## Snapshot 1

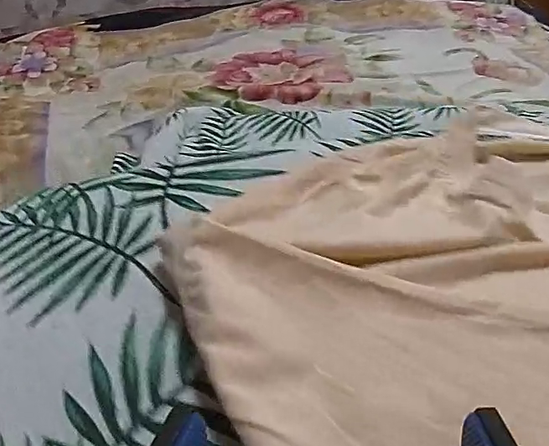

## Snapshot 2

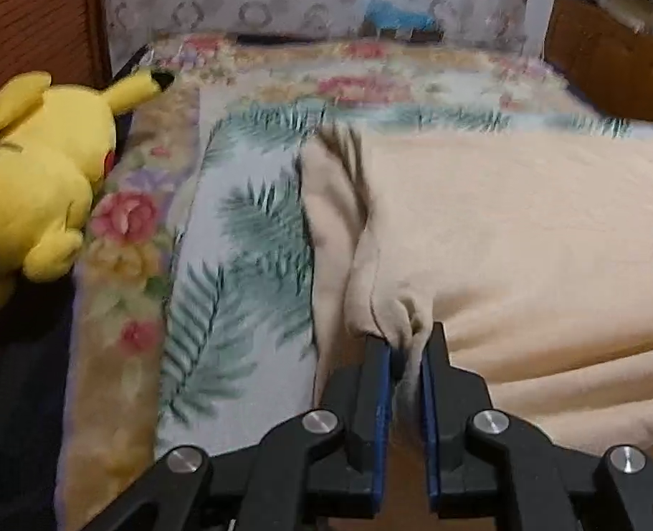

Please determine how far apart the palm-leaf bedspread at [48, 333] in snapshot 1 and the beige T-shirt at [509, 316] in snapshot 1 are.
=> about 16.8 cm
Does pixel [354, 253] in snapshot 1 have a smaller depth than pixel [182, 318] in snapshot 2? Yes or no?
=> yes
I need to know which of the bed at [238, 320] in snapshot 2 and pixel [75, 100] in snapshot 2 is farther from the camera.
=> pixel [75, 100] in snapshot 2
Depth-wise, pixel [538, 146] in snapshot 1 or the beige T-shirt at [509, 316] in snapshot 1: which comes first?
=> the beige T-shirt at [509, 316] in snapshot 1
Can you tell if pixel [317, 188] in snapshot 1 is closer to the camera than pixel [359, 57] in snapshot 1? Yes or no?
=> yes
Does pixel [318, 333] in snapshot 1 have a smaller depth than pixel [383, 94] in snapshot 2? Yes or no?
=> yes
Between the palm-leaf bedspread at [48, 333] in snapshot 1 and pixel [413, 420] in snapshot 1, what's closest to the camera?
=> pixel [413, 420] in snapshot 1
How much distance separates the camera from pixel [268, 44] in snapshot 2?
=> about 130.7 cm
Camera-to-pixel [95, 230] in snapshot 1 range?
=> about 21.8 cm
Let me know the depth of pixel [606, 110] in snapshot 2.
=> about 162.0 cm
